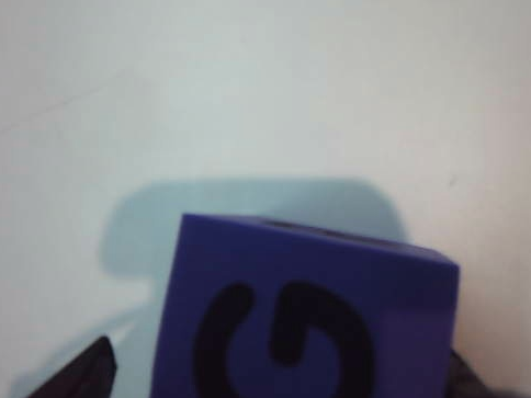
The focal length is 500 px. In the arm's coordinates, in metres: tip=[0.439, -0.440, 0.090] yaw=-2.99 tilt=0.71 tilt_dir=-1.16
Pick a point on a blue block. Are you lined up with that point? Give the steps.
Blue block: at (291, 321)
Spot straight below the gripper: (270, 357)
Gap right in the picture ≈ 0.007 m
Gap up in the picture ≈ 0.008 m
Picture right, in the arm's axes = (cos(yaw), sin(yaw)) = (cos(-2.99), sin(-2.99)) = (-0.989, -0.151)
Picture up, in the arm's axes = (-sin(yaw), cos(yaw)) = (0.151, -0.989)
Move = gap right × picture right + gap up × picture up = 0.007 × (-0.989, -0.151) + 0.008 × (0.151, -0.989) = (-0.006, -0.009) m
Goal = tip + move = (0.439, -0.440) + (-0.006, -0.009) = (0.433, -0.449) m
Length of the move = √((-0.006)² + (-0.009)²) = 0.011 m
Lined up (within 0.02 m)? 0.011 < 0.02, so yes
